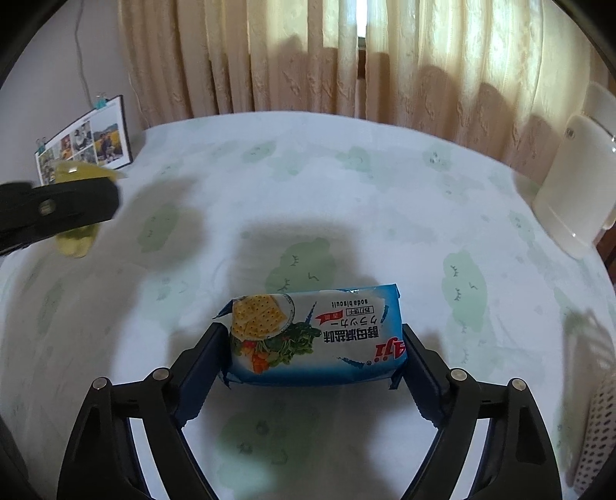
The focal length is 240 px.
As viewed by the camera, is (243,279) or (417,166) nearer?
(243,279)

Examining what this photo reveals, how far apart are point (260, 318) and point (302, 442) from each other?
0.067m

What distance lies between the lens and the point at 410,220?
0.634 feet

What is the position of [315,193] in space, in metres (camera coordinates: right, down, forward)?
(0.006, -0.063, 0.219)

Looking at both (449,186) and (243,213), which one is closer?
(243,213)

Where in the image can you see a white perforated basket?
(601, 423)

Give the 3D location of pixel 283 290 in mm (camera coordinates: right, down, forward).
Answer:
(-16, 19, 151)

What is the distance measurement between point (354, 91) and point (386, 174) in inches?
21.34

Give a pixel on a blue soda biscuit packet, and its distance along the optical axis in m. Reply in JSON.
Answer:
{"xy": [316, 339], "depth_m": 0.092}

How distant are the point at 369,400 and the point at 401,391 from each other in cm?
1.8

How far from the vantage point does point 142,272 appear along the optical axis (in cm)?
15.9

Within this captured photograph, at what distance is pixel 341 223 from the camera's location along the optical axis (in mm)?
190

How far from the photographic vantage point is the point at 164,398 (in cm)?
5.5

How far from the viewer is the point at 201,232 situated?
0.612 ft

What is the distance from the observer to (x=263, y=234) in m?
0.183

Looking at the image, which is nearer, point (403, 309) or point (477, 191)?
point (403, 309)

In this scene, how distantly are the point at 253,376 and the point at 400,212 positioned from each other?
0.590ft

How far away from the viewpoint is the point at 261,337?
0.094 meters

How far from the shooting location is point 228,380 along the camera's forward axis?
92mm
